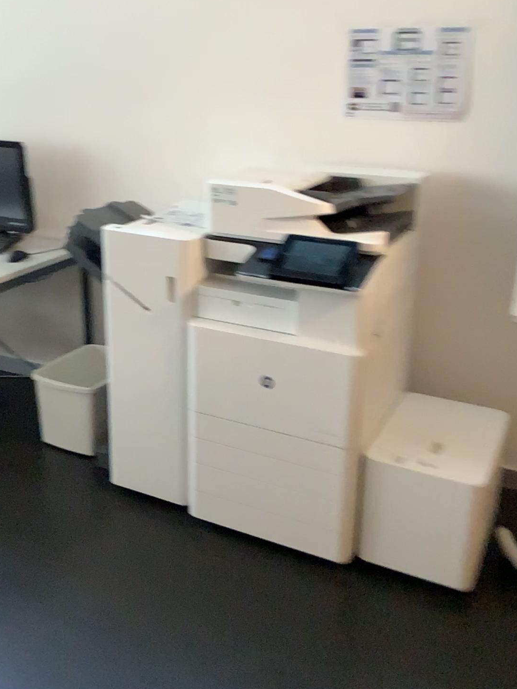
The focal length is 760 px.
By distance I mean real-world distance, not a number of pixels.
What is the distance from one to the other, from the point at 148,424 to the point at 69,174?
1.32m

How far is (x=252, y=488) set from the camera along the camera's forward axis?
8.20 feet

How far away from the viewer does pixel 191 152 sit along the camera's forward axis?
3.04m

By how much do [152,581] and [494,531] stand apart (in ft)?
3.68

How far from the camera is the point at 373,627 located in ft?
7.36

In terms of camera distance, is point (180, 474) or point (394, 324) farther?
point (180, 474)

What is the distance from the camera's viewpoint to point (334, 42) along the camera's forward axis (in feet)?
8.70

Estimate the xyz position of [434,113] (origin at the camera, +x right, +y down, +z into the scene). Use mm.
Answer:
(605, -794, 2593)

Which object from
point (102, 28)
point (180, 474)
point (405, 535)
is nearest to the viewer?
point (405, 535)

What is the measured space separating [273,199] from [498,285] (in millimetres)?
923

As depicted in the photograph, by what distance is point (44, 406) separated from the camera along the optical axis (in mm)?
3368

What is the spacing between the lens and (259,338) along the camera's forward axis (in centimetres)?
228

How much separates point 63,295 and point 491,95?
2.10 m

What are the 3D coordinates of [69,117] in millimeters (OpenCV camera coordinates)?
(-823, -992, 3233)

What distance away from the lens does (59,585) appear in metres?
2.35

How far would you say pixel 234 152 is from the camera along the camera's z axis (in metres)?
2.95

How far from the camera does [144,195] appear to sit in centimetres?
318

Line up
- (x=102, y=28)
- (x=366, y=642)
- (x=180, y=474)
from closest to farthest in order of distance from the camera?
(x=366, y=642) < (x=180, y=474) < (x=102, y=28)

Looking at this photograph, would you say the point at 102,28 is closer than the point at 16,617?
No

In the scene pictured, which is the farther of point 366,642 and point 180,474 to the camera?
point 180,474

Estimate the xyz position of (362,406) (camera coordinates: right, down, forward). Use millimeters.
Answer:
(299, 177, 2200)

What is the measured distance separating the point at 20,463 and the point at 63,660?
1.08m

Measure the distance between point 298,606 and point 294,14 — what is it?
201 centimetres
